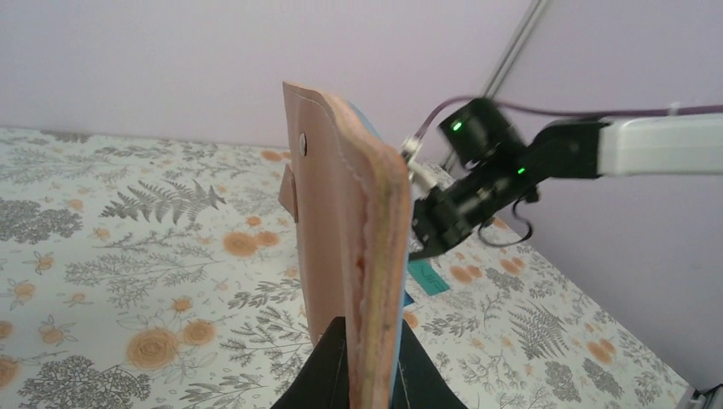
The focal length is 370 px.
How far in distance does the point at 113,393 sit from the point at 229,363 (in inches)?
3.63

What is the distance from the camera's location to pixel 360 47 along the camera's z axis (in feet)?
2.298

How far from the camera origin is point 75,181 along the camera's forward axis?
1.504 ft

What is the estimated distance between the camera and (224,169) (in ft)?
2.003

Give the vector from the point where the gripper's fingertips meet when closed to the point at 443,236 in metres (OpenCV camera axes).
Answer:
(0.084, 0.001, 0.299)

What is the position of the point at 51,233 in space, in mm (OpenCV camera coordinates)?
(-331, 31, 388)

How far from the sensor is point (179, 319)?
0.365m

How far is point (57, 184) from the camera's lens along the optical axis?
1.456 ft

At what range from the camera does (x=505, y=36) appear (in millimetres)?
881

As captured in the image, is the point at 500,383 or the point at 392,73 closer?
the point at 500,383

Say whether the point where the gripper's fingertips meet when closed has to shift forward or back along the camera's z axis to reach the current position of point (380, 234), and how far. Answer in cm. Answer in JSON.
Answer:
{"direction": "back", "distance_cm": 4.1}

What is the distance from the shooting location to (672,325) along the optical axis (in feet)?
2.278

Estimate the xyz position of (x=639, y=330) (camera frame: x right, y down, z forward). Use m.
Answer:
(0.556, 0.254, 0.733)

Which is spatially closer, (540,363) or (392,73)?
(540,363)

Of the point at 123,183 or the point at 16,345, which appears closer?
the point at 16,345

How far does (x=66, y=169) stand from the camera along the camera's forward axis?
0.469 metres

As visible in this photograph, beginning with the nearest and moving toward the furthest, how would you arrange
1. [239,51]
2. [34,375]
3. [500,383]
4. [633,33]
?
[34,375] → [500,383] → [239,51] → [633,33]

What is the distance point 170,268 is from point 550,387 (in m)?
0.503

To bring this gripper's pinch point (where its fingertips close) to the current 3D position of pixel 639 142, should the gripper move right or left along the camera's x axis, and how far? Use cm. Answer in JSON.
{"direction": "right", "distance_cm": 25.3}

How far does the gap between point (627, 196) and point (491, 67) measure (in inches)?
16.95

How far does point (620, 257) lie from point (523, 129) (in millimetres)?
356

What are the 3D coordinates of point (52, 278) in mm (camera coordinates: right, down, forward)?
(-297, 71, 349)

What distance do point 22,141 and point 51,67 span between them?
0.341 feet

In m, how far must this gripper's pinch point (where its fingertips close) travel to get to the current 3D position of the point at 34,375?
0.332

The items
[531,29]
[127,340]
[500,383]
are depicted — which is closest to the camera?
[127,340]

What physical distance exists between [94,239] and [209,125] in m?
0.299

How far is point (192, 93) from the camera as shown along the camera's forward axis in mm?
594
